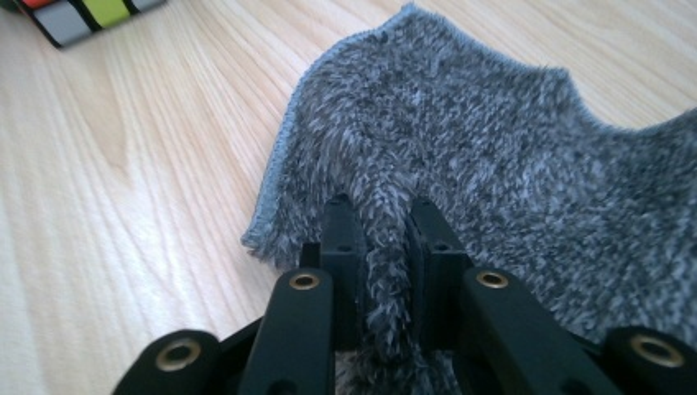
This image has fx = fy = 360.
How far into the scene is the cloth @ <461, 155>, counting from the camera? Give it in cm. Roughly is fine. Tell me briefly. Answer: Approximately 13 cm.
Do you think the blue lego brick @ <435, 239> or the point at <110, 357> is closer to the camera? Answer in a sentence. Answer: I can't spot any blue lego brick.
